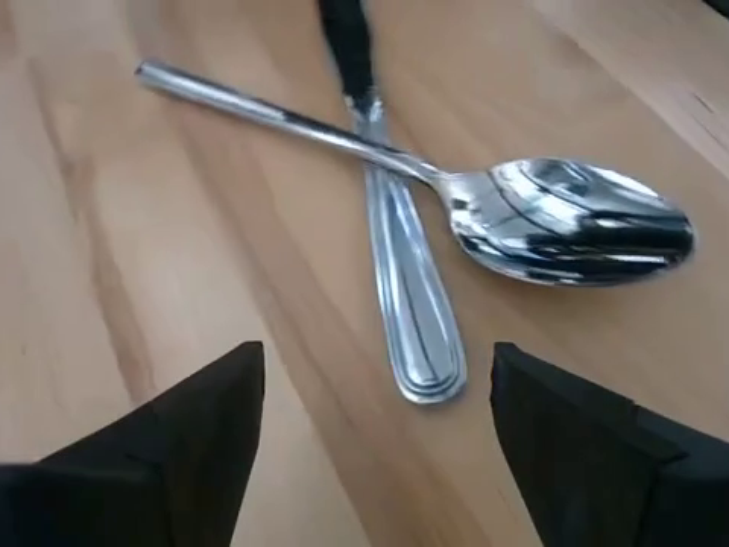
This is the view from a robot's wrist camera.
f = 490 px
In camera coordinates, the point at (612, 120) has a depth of 16.8 centimeters.
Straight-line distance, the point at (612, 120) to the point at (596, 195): 5.1 centimeters.
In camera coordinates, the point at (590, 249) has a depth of 13.0 centimeters.
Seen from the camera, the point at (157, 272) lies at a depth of 16.5 centimeters.
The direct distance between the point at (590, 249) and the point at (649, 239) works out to 1.4 centimeters.
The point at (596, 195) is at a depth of 13.3 centimeters.
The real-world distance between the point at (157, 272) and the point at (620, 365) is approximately 14.6 centimeters.
